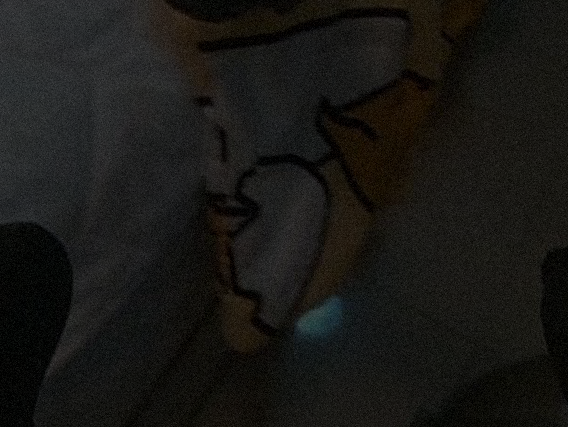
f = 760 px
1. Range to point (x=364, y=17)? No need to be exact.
Roughly 468 mm
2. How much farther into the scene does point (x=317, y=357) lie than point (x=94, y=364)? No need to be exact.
Roughly 511 mm
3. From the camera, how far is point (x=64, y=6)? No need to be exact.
Roughly 381 mm
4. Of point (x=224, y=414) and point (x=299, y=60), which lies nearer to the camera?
Point (x=299, y=60)
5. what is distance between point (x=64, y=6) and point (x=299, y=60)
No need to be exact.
Roughly 139 mm
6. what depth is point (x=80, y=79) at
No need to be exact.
Roughly 373 mm
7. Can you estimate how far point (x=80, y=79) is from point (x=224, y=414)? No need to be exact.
Roughly 598 mm
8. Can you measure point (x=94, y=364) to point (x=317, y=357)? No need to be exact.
Roughly 540 mm
